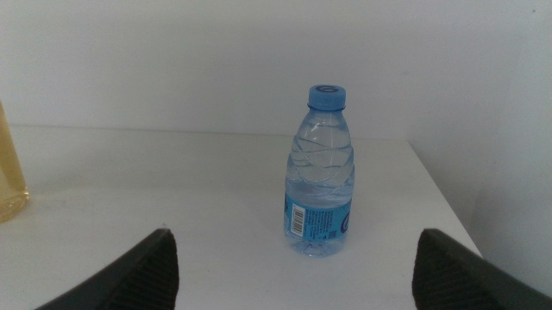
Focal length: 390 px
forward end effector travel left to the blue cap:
22.4 centimetres
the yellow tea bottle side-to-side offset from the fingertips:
left: 29.4 centimetres
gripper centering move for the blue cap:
right: 3.6 centimetres, up: 0.8 centimetres
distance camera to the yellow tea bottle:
43.0 centimetres
